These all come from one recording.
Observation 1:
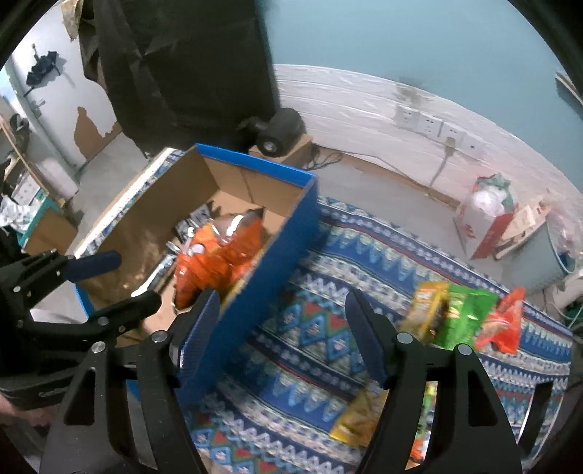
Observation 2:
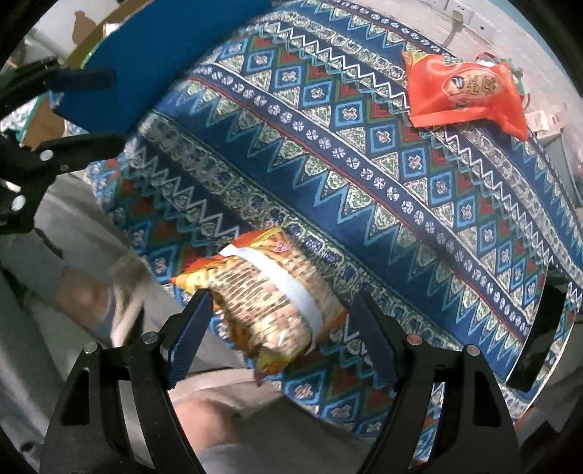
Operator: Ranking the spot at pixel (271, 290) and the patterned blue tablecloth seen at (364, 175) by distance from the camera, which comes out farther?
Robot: patterned blue tablecloth seen at (364, 175)
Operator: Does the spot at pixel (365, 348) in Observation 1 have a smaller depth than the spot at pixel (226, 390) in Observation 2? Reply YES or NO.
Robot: YES
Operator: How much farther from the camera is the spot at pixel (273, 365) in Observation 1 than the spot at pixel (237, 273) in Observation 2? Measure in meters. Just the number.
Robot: 0.118
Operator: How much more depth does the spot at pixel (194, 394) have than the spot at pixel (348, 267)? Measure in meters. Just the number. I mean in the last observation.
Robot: 0.083
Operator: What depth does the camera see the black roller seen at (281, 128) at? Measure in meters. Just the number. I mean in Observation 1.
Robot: 0.798
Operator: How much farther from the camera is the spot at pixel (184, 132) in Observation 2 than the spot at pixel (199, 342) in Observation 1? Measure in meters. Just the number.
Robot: 0.096
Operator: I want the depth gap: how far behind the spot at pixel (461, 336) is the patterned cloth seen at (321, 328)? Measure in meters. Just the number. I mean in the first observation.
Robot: 0.090
